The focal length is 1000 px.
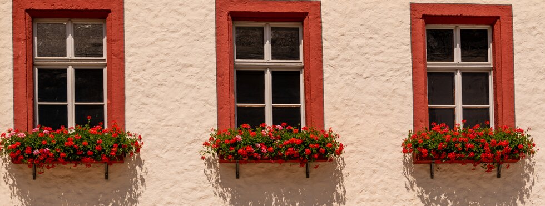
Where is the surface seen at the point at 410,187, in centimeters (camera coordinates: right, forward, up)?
(162, 1176, -100)

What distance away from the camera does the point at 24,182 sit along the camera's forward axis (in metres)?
11.2

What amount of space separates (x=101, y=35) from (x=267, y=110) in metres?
2.14

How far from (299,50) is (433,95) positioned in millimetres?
1723

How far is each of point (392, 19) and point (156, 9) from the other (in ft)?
9.20

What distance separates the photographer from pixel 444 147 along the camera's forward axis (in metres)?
11.4

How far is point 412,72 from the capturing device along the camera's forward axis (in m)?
11.9

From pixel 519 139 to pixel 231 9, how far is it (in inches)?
145

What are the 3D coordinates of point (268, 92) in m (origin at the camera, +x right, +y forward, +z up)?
(-0.04, 11.88, 0.13)

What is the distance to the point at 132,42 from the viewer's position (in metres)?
11.5

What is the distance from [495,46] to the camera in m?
12.2

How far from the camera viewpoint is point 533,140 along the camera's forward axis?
39.2ft

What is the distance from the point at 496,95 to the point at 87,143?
16.1 feet

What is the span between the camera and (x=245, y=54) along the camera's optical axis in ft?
39.1

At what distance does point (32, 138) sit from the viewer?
1091cm

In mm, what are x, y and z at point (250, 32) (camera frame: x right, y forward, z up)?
(-263, 11992, 845)

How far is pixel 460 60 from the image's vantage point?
40.2 feet

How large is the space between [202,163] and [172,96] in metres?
0.85
